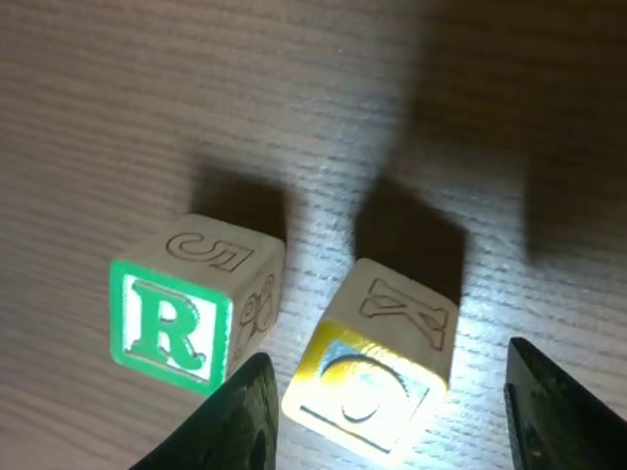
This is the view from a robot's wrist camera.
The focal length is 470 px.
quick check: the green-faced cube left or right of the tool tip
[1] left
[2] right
1
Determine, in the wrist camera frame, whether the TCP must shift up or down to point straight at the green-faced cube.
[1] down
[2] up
2
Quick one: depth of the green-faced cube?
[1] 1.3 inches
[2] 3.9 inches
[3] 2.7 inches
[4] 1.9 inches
2
